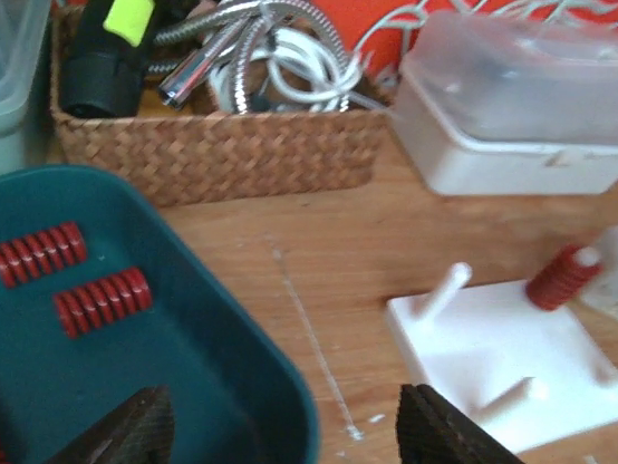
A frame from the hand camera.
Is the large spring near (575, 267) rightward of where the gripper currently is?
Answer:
Yep
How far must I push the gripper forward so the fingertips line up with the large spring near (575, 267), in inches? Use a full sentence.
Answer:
The along-axis distance from the fingertips to the large spring near (575, 267) works out to 8.4 inches.
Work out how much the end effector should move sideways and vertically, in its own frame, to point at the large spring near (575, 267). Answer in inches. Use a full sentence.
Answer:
To line the gripper up with the large spring near (575, 267) in its own frame, it should move 8.4 inches to the right and 3.0 inches down.
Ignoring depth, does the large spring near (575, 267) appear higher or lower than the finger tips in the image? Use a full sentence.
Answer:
The large spring near (575, 267) is higher in the image.
